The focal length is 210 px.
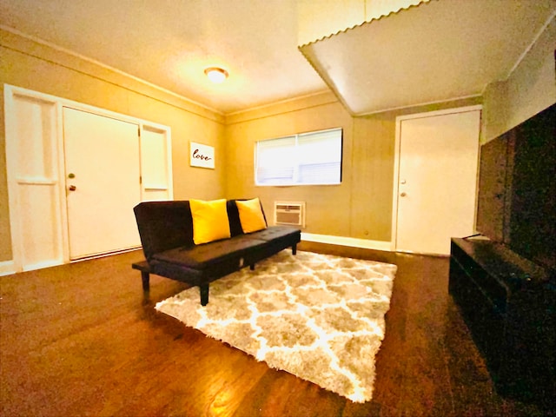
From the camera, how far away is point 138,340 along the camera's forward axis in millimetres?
1263

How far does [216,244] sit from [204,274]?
0.52 m

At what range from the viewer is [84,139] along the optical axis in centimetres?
282

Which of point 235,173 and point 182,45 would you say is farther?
point 235,173

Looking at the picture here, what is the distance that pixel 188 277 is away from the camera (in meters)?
1.60

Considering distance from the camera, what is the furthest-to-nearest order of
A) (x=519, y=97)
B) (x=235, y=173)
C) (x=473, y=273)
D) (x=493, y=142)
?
(x=235, y=173) → (x=519, y=97) → (x=493, y=142) → (x=473, y=273)

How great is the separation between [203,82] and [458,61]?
11.0ft

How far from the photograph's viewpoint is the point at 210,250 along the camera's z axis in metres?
1.84

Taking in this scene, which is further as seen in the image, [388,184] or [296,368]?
[388,184]

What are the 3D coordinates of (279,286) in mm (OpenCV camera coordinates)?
(12, 721, 1973)

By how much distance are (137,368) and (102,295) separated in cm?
112

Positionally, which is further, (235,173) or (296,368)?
(235,173)

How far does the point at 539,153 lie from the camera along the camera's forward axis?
1.15 meters

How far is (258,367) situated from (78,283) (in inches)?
83.7

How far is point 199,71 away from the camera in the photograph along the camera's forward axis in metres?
3.12

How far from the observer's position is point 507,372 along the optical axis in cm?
91

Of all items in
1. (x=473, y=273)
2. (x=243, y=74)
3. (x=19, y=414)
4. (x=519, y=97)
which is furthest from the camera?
(x=243, y=74)

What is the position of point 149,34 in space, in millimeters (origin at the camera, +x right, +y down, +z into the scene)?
(-1427, -1939, 2367)

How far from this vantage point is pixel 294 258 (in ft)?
9.24

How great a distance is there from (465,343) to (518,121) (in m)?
2.40

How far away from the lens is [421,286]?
2043 mm

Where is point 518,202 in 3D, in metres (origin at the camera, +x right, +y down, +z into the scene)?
(1.50, -0.04, 1.33)

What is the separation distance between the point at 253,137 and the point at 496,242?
4080mm
